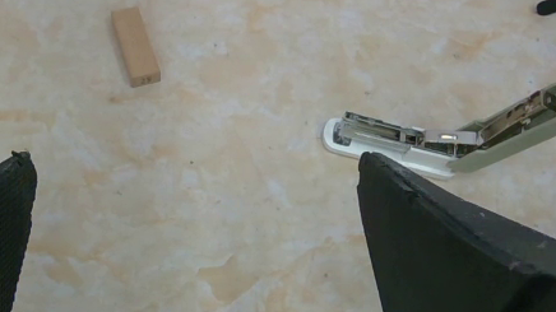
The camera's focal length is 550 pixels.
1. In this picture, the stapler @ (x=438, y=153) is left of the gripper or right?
right
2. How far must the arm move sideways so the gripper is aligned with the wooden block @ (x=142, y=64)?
left by 5 centimeters
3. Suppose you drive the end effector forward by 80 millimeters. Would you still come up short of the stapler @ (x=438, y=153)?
yes
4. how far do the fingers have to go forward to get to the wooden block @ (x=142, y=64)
24 centimeters
